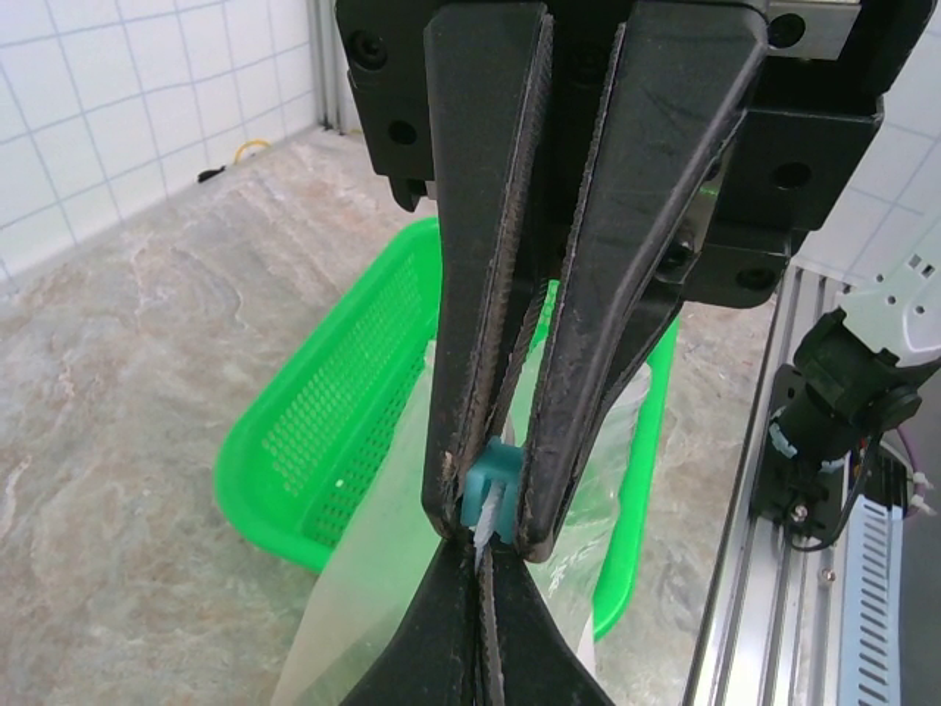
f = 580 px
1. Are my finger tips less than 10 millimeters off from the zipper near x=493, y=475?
no
